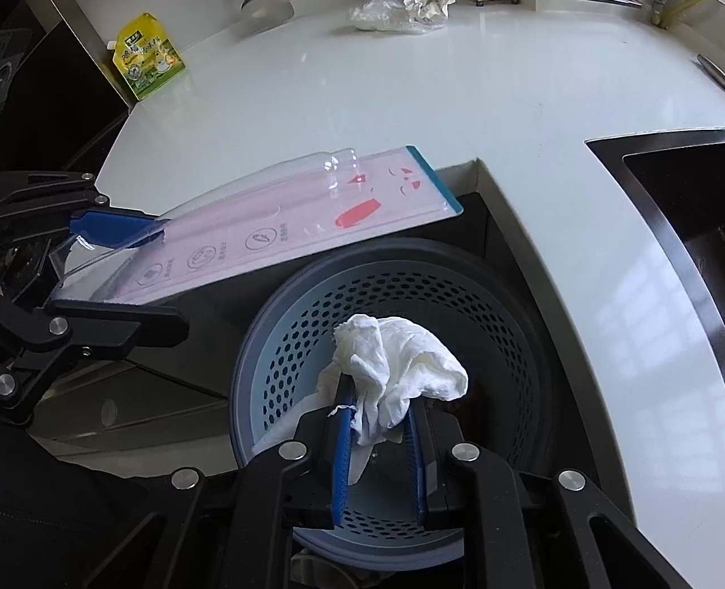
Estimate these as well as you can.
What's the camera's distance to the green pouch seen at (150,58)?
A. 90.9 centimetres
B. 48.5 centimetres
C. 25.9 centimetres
B
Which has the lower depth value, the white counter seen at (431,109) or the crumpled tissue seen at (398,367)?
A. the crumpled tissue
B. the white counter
A
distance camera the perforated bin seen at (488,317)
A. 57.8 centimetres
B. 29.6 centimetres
B
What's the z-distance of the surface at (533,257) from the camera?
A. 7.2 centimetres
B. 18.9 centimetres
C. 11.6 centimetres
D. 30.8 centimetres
B
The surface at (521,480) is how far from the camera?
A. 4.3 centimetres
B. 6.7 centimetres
B
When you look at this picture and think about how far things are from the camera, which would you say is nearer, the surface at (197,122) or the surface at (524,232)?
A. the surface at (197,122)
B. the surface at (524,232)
B
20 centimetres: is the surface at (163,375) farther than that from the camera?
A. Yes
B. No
A
